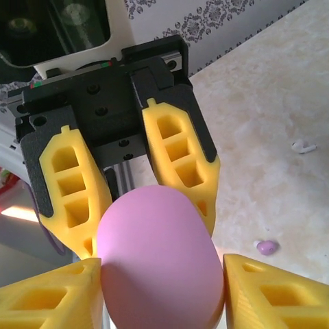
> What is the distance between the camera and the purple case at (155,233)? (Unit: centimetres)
About 9.2 centimetres from the camera.
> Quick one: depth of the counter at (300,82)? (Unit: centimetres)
The counter at (300,82) sits about 48.4 centimetres away.
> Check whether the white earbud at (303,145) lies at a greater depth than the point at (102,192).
Yes.
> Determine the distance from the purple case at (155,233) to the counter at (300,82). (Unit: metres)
That's roughly 0.493 metres.
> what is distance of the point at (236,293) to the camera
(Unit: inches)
It's 2.9 inches away.
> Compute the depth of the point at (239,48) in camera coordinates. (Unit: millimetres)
About 637 millimetres from the camera.
